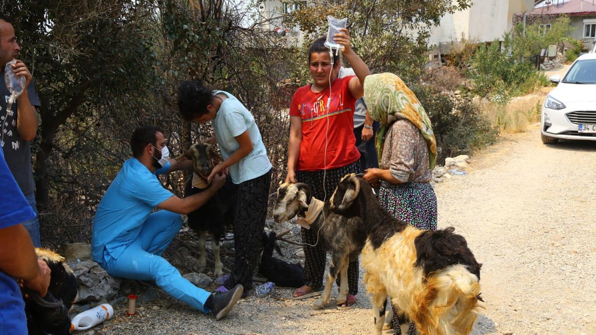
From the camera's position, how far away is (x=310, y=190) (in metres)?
4.73

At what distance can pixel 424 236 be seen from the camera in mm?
3465

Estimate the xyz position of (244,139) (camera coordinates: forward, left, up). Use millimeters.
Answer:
(4555, 453, 238)

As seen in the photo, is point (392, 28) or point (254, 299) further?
point (392, 28)

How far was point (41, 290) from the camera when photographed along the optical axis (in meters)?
2.27

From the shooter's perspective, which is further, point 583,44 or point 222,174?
point 583,44

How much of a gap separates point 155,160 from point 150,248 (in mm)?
823

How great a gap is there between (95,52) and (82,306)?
7.56 ft

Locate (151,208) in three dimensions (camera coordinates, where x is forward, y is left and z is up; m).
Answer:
(4.78, 1.31, -0.36)

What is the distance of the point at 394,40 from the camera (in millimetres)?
11891

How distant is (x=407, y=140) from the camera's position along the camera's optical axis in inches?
151

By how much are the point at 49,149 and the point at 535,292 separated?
5.01 meters

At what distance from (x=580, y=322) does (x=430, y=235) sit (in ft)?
7.05

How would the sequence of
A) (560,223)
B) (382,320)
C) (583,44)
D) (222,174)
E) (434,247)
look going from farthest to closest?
1. (583,44)
2. (560,223)
3. (222,174)
4. (382,320)
5. (434,247)

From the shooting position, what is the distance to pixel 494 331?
4461 mm

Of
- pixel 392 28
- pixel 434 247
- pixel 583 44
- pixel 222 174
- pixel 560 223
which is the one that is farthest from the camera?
pixel 583 44

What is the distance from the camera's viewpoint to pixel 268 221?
7.31 metres

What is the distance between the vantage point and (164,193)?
4.58m

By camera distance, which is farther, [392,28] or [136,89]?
[392,28]

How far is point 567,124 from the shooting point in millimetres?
11523

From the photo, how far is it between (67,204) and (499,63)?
1844cm

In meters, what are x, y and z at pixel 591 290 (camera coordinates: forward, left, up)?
(5.23, -2.86, -1.20)

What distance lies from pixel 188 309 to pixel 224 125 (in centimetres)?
164
